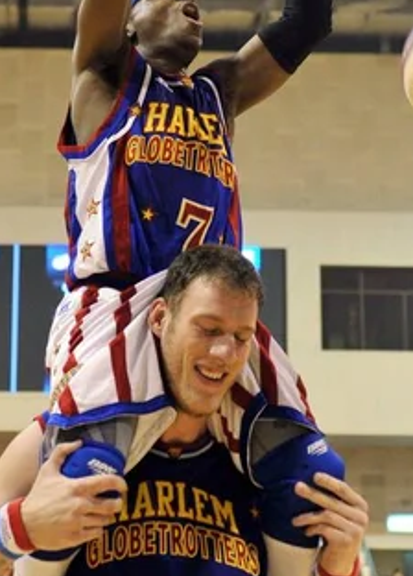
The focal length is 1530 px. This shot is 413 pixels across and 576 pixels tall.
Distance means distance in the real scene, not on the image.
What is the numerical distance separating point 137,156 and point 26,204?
73.3 ft

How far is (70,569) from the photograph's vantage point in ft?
12.7

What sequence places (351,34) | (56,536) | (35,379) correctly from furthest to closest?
1. (351,34)
2. (35,379)
3. (56,536)

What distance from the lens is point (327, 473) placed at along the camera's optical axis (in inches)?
152

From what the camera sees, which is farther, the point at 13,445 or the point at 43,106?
the point at 43,106

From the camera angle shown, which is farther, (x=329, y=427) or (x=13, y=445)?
(x=329, y=427)

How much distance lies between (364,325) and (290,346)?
4.59ft

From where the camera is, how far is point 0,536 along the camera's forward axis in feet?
11.8

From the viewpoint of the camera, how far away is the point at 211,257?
3682mm

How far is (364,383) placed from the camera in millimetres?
25018

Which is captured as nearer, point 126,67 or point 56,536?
point 56,536

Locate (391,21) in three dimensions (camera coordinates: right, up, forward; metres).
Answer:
(3.33, 4.78, 27.23)

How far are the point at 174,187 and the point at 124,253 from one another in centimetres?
24

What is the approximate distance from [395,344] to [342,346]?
90cm

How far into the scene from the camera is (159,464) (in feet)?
12.9

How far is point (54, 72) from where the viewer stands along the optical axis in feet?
88.4

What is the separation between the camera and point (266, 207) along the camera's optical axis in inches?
1047

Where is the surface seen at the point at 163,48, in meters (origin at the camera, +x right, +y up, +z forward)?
(-0.13, 0.74, 4.71)

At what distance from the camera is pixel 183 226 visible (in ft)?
14.0

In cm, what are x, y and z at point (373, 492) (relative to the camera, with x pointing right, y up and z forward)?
(289, -352, 2670)

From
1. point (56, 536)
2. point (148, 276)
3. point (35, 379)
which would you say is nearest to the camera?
point (56, 536)

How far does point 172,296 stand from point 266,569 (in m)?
0.79

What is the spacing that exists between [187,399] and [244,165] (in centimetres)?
2343
